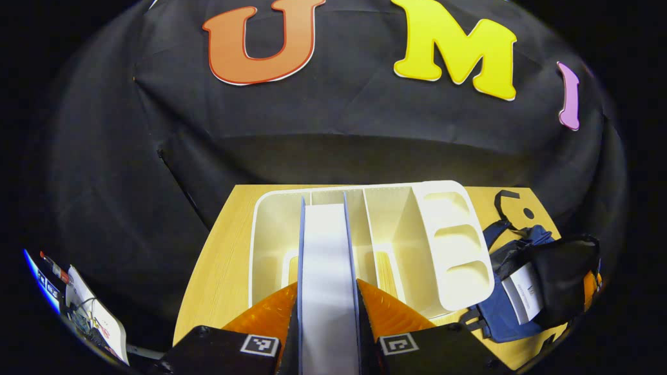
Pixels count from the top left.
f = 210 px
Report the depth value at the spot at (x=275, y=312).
8.9 cm
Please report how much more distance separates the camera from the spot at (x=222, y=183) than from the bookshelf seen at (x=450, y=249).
36.1 cm
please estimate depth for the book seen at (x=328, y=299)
10.9 cm
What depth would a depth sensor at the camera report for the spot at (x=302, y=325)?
9.1 cm
